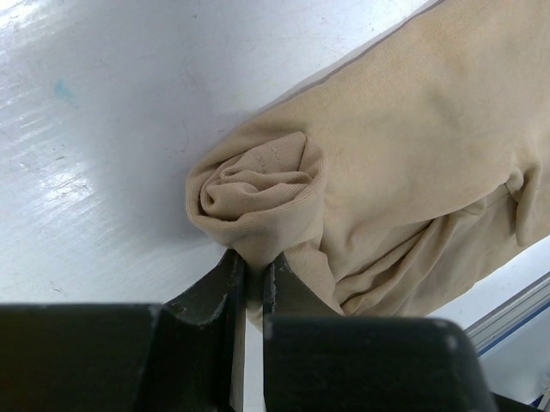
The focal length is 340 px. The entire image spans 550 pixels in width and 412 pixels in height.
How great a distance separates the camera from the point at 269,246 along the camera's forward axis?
0.127 meters

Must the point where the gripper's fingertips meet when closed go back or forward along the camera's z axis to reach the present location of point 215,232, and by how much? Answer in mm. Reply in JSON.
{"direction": "back", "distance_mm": 25}

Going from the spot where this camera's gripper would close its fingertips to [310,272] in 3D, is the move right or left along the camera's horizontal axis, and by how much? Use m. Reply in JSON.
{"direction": "right", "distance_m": 0.024}

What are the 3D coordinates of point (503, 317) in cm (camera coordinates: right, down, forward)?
(25.4, 12.1, 36.8)

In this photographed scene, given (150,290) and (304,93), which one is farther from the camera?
(150,290)

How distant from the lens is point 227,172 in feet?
0.425

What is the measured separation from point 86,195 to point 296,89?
8.9cm

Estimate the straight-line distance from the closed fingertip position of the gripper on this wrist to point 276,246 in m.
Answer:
0.021

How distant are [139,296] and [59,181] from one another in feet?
0.214

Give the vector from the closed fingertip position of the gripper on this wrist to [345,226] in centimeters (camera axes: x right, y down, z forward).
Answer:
(4.3, -0.8, 2.5)

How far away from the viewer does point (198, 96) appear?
0.119 meters

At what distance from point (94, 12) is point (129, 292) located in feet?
0.362

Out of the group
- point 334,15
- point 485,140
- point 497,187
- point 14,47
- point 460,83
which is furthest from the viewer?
point 497,187

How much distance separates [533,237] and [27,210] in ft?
1.026

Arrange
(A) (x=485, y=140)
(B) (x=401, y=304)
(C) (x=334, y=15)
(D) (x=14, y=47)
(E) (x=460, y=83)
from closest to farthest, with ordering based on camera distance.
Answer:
(D) (x=14, y=47) → (C) (x=334, y=15) → (E) (x=460, y=83) → (A) (x=485, y=140) → (B) (x=401, y=304)

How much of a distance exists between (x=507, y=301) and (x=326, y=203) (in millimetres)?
314

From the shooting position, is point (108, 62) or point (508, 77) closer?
point (108, 62)

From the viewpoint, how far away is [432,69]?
0.469 ft

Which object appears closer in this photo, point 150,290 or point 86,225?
point 86,225

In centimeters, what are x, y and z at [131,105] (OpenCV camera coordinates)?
(-4.7, -3.5, 11.2)

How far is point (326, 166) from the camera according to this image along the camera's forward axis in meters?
0.138

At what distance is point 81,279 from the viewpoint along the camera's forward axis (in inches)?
5.44

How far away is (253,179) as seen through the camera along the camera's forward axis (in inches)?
5.09

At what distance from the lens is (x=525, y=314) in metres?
0.396

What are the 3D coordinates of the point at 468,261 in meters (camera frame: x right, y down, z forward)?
(0.142, 0.039, 0.244)

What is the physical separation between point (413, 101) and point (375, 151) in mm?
27

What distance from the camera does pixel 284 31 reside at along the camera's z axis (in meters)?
0.120
